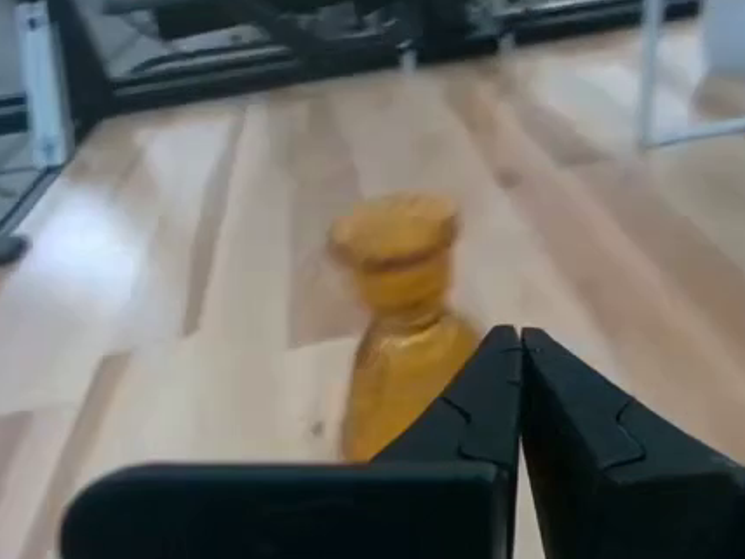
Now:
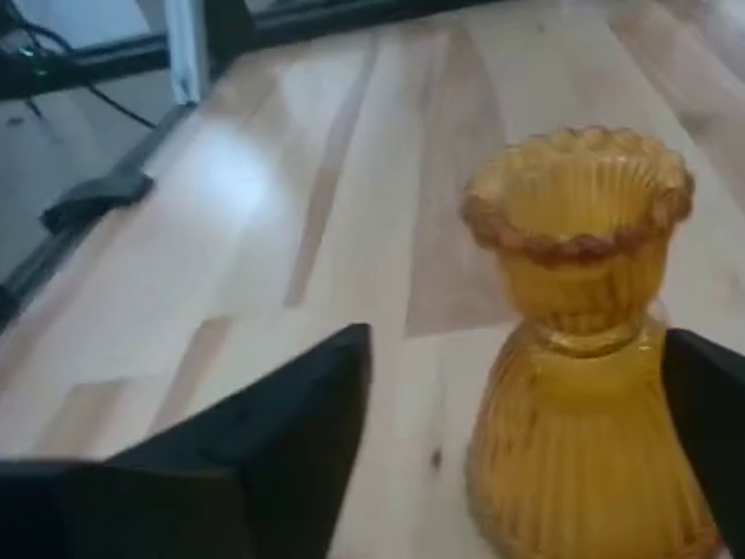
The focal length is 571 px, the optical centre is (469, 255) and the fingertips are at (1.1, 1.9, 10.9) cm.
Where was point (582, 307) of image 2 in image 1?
[409, 299]
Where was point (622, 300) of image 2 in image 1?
[429, 293]
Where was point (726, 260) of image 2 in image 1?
[524, 275]
